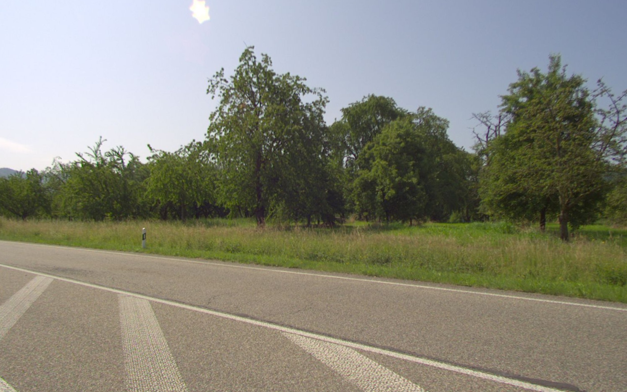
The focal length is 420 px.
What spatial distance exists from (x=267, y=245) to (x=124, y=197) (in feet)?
81.7

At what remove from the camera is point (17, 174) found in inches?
2281

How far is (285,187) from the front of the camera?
25.1 meters

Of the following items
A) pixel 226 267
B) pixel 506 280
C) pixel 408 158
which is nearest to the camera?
pixel 506 280

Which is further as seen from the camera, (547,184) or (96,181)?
(96,181)

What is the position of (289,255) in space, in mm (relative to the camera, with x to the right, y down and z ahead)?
(-801, 1913, 13883)

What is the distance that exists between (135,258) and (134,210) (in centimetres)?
2556

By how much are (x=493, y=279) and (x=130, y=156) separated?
36.0 metres

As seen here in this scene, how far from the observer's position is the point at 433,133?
57.2 meters

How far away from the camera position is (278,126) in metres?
22.4

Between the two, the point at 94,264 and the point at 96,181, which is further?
the point at 96,181

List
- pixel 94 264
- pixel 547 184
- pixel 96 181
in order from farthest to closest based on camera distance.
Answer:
1. pixel 96 181
2. pixel 547 184
3. pixel 94 264

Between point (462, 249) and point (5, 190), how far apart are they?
57.4 metres

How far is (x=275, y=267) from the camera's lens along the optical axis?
11.6m

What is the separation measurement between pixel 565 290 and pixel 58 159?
188 ft

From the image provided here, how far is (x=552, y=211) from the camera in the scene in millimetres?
19673

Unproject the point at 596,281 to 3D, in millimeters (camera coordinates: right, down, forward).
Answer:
(5798, 1710, 9050)

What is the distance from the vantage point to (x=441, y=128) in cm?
5920

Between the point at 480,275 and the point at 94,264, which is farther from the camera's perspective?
the point at 94,264

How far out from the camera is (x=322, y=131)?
81.6 ft

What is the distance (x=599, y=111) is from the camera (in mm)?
15846

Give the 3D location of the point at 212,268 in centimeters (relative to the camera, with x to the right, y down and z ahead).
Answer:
(-275, 192, 1121)

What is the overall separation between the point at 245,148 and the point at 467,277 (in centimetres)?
1574
